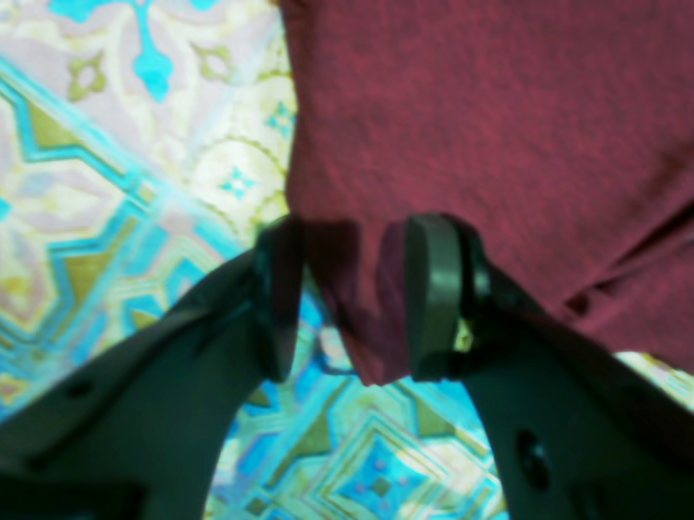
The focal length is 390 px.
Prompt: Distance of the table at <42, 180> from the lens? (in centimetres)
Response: about 14.4cm

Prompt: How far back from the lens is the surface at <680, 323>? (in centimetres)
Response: about 14.9cm

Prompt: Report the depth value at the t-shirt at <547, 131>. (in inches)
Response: about 5.7in

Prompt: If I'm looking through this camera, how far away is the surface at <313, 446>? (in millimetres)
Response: about 159mm

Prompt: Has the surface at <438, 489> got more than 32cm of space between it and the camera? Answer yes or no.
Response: no

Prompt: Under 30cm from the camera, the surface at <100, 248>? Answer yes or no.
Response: yes

